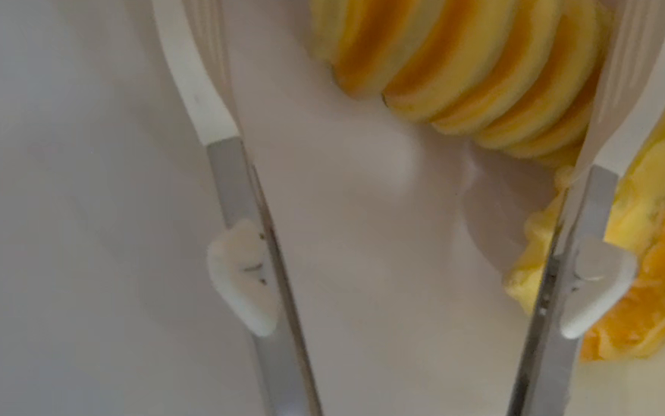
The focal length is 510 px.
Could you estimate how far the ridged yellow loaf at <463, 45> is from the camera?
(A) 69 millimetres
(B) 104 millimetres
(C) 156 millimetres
C

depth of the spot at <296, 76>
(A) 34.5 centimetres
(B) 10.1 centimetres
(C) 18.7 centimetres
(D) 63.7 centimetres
C

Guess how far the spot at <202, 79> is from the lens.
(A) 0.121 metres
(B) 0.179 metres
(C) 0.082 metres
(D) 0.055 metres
A

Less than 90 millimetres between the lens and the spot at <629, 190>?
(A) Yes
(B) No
B

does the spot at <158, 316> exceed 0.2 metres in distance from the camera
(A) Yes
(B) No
B

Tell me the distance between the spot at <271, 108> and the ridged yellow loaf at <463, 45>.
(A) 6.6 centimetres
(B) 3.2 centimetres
A

